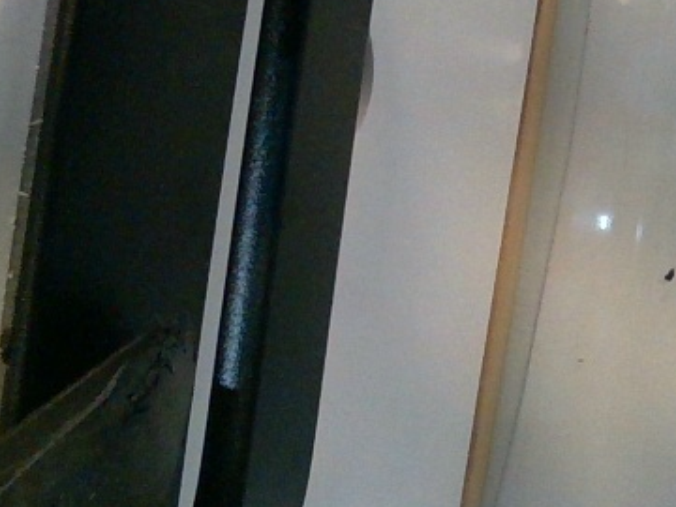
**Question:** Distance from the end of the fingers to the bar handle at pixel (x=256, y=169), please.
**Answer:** 4.2 centimeters

